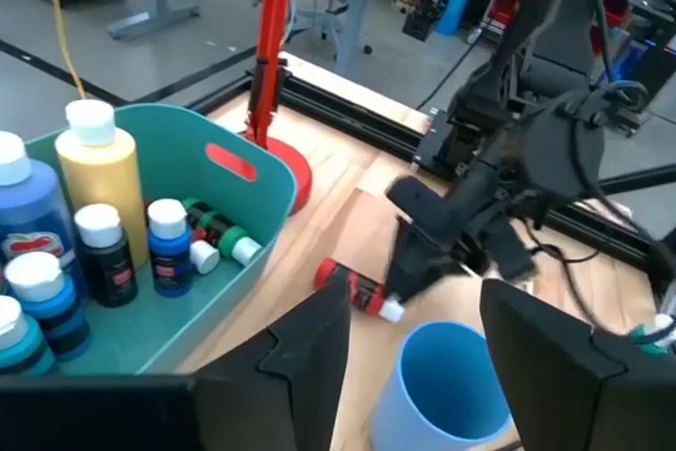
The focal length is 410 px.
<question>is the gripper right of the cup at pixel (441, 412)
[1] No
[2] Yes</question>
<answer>[1] No</answer>
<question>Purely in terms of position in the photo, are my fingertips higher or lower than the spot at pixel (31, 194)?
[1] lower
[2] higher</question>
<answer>[1] lower</answer>
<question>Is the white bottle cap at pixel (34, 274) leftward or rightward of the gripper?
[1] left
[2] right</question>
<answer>[1] left</answer>
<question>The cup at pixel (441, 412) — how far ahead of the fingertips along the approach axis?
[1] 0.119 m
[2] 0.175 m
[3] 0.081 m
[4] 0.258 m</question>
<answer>[2] 0.175 m</answer>
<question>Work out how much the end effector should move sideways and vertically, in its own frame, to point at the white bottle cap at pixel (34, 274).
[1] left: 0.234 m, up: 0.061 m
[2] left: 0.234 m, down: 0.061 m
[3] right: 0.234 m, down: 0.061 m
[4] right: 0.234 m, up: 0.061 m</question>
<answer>[2] left: 0.234 m, down: 0.061 m</answer>
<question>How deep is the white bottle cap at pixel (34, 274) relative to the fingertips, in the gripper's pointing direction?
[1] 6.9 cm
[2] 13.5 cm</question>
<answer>[2] 13.5 cm</answer>
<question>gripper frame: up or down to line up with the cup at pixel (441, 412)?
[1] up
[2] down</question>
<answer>[2] down</answer>
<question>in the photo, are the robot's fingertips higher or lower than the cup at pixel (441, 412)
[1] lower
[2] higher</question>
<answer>[2] higher</answer>
